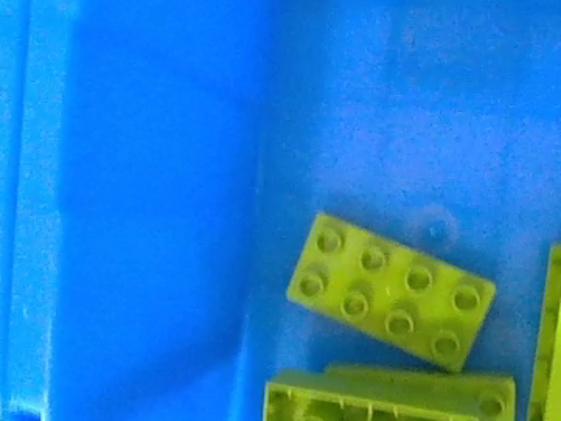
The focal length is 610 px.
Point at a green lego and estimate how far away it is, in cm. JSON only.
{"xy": [406, 299], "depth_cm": 20.1}
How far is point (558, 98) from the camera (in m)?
0.195
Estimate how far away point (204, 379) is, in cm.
19.5
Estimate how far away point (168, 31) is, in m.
0.147
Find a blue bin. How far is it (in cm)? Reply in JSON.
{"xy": [488, 70], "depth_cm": 20.0}
